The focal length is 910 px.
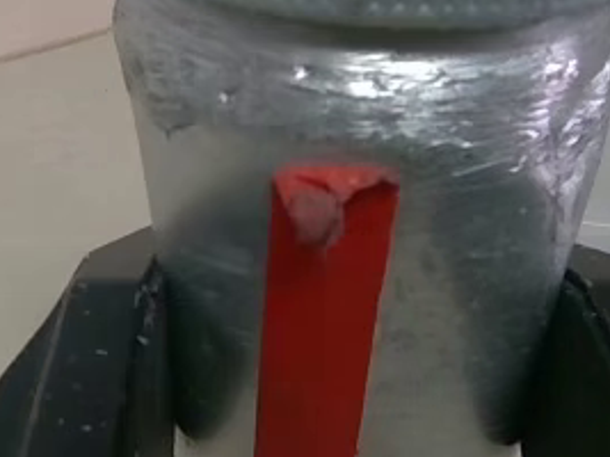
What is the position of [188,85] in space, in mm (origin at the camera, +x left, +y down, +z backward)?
(9, -11, -68)

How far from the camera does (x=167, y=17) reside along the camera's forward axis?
6.7cm

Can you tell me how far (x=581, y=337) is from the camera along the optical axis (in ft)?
0.255

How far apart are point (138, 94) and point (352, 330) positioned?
0.026m

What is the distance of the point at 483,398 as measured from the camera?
0.268ft

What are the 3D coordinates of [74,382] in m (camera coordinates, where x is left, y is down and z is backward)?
(0.017, 0.012, -0.067)

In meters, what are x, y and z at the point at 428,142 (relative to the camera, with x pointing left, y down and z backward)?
(-0.009, -0.006, -0.067)

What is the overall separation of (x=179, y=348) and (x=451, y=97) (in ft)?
0.115

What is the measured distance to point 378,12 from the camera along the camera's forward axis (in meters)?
0.062

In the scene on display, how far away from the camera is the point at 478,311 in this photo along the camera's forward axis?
7.5 centimetres

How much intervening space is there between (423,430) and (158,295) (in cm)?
2.6

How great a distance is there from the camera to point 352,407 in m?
0.077

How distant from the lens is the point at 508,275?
2.92 inches

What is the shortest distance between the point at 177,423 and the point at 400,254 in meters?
0.033

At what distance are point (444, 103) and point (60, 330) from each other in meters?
0.035

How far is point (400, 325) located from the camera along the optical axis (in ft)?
0.241

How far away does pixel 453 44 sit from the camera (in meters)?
0.065

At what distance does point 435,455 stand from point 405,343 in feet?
0.050
